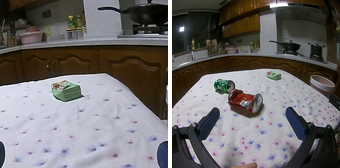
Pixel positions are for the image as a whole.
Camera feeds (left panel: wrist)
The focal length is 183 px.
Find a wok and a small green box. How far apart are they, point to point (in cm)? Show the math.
Wok: at (150, 11), depth ≈ 100.8 cm
Small green box: at (66, 90), depth ≈ 46.6 cm
Difference in the image plane ≈ 67.8 cm
Depth difference = 100.8 − 46.6 = 54.2 cm
Straight-line distance = √(difference in the image plane² + depth difference²) = √(67.8² + 54.2²) = 86.8 cm
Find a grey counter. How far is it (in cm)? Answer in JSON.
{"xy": [105, 40], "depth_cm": 103.0}
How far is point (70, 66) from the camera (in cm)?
129.6
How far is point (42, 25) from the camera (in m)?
2.229
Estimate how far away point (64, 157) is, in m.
0.249
